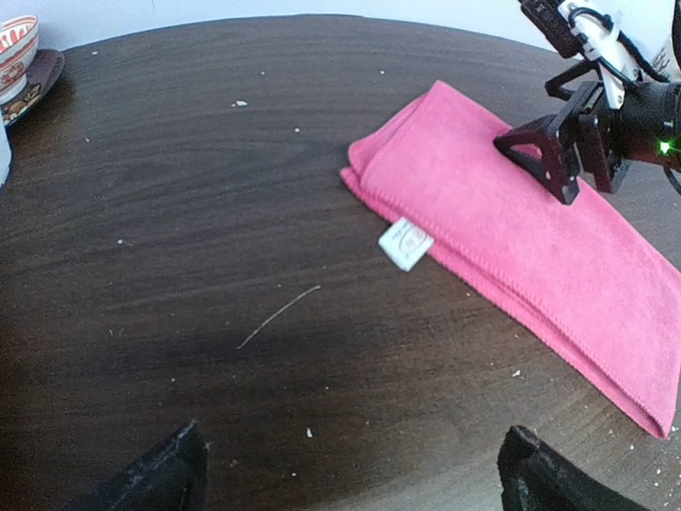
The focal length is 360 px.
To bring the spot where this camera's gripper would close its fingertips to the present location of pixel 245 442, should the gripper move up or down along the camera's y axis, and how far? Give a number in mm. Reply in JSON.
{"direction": "down", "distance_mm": 29}

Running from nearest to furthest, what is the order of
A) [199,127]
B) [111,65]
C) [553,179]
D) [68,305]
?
[68,305] → [553,179] → [199,127] → [111,65]

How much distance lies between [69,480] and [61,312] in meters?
0.093

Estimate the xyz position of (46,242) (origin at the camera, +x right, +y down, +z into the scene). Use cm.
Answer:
(-19.5, -1.6, 17.4)

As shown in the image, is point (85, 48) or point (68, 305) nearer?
point (68, 305)

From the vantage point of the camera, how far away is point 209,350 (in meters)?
0.167

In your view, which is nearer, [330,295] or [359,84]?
[330,295]

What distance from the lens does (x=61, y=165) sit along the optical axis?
20.1 cm

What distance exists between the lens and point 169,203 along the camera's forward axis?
0.202 m

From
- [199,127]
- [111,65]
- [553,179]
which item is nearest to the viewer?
[553,179]

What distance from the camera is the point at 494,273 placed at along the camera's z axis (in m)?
0.209

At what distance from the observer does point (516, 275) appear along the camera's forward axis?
0.689 ft

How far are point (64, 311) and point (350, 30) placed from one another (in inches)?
14.90

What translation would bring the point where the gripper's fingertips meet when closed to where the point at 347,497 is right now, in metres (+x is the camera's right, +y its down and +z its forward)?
(-0.002, 0.056, 0.052)

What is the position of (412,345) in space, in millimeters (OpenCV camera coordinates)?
(34, 42, 186)

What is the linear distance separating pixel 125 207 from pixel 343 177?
0.475ft

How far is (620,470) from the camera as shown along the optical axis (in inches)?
6.49

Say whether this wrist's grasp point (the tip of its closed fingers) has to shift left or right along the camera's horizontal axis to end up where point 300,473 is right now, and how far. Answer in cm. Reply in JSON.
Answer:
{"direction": "left", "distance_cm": 2.4}

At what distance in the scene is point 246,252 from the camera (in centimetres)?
19.6

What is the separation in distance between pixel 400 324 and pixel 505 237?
9.5 centimetres

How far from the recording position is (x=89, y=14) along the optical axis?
0.256 meters

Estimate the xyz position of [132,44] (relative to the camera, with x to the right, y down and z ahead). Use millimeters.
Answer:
(-231, -237, 283)

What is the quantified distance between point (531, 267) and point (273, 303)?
0.534ft

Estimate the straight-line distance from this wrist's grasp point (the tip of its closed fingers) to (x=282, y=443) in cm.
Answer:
7.4

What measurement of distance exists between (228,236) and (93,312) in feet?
0.298

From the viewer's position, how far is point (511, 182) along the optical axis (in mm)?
244

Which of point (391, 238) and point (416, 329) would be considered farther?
point (391, 238)
